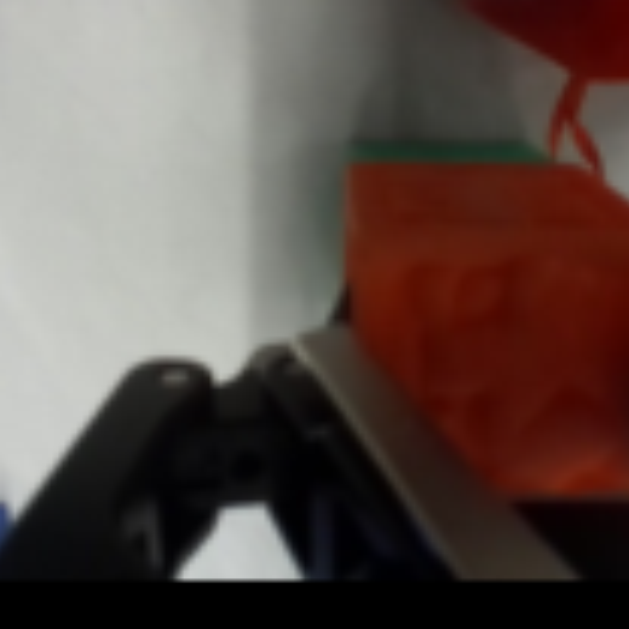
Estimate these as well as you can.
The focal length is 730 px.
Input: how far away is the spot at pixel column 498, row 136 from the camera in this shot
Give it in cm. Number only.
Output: 22.2
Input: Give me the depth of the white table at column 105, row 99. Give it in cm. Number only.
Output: 22.2
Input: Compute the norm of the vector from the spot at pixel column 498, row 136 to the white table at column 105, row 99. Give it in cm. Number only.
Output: 12.3
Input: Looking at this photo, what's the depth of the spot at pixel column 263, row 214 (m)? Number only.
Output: 0.234
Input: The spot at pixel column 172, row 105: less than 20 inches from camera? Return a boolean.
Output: True
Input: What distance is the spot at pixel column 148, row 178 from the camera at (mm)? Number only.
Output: 231
